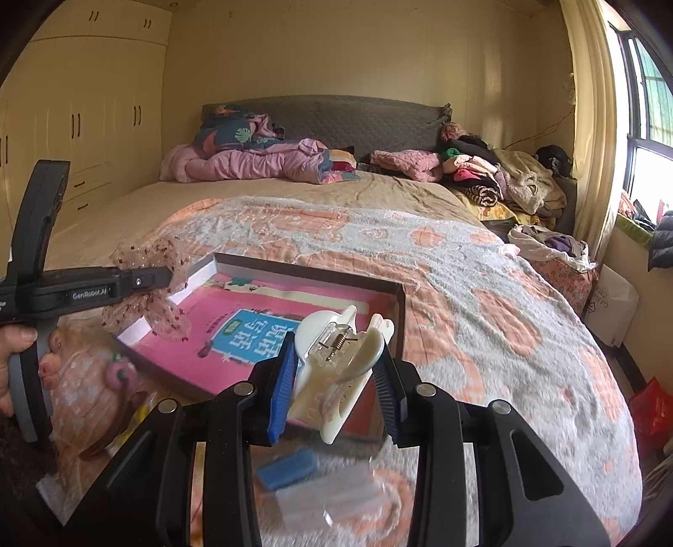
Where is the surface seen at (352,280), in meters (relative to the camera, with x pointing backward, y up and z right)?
(-0.358, -0.006, 0.026)

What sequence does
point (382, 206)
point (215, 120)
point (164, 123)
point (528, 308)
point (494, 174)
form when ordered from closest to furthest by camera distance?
point (528, 308)
point (382, 206)
point (494, 174)
point (215, 120)
point (164, 123)

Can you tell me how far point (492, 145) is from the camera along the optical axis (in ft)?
5.897

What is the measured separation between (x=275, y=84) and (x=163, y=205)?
175.9 cm

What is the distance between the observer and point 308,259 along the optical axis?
45.9cm

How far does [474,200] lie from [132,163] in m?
3.052

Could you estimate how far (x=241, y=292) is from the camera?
0.364m

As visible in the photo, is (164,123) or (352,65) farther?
(164,123)

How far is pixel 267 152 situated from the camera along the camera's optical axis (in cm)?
126.4

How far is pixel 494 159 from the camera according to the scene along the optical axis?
1.378 meters

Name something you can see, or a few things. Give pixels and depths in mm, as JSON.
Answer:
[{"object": "blue block", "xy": [290, 463], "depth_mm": 143}, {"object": "metal spring", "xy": [340, 341], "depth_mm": 116}]

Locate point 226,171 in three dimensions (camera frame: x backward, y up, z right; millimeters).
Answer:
(-1277, 587, -604)

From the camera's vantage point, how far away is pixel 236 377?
23.1 centimetres

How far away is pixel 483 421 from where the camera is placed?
0.201ft

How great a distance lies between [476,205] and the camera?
1.318 m

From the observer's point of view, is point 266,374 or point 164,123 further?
point 164,123

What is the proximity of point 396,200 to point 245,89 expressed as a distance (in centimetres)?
203.3

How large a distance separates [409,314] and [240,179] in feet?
4.241
